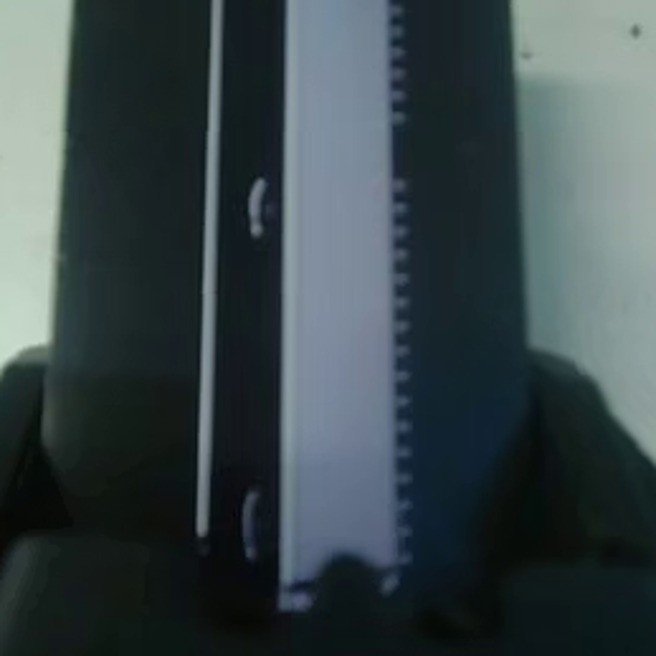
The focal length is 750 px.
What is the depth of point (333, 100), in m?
0.089
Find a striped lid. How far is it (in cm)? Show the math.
Position in the image: (333, 214)
Edge pixels: (204, 244), (412, 247)
Size in pixels = sqrt((412 - 204)**2 + (247 - 244)**2) = 208 px
Actual size ~ 2.4 cm
Depth = focal length * actual size / size in pixels = 750 * 2.4 / 208 = 8.7 cm
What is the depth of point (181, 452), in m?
0.083
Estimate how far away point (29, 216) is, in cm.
13.8
